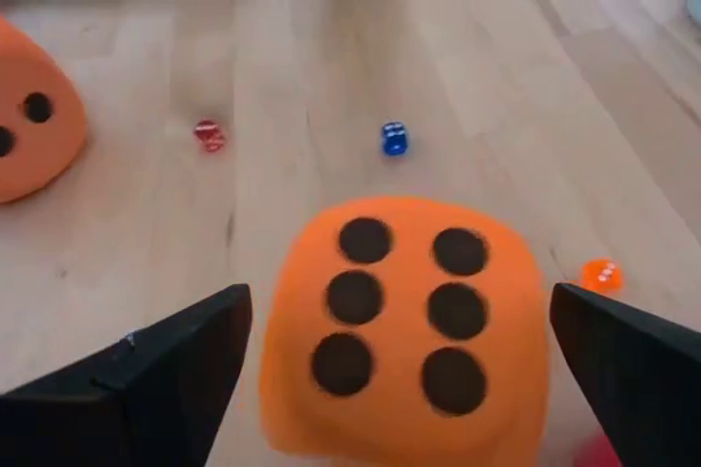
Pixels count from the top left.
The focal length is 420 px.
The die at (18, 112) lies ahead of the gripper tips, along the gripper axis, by 5.4 in.
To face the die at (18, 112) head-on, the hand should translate 7.8 in to the left and 1.4 in up.
